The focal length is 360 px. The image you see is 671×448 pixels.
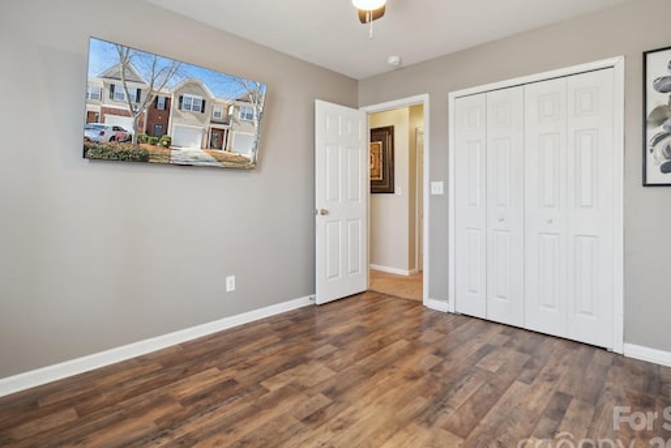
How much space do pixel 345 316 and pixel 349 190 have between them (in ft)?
4.50

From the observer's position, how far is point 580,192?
278cm

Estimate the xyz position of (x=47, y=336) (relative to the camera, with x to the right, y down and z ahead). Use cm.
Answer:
(-178, 69, 222)

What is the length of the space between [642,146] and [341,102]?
2.73 m

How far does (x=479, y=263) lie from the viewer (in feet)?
11.1

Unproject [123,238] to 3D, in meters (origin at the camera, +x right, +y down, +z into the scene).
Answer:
(-1.49, 0.10, 2.50)

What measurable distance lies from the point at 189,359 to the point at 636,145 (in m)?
3.49

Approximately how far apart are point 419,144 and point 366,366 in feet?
12.1

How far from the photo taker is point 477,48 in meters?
3.25

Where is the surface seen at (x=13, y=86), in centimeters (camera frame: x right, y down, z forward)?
(-188, -80, 202)

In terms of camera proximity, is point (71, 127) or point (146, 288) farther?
point (146, 288)

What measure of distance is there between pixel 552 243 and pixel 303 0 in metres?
2.70

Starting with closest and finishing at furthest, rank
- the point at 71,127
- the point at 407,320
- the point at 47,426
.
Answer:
the point at 47,426, the point at 71,127, the point at 407,320

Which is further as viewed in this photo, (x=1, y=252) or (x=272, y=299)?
(x=272, y=299)

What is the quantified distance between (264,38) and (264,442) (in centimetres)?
302

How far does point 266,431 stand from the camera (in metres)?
1.80

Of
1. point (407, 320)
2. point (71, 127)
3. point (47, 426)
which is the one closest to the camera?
point (47, 426)

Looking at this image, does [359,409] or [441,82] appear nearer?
[359,409]

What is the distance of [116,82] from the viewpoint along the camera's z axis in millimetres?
2214

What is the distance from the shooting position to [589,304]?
9.20ft

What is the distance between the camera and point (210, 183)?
2957mm

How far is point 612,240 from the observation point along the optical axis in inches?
105

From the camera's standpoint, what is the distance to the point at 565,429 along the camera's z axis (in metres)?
1.83
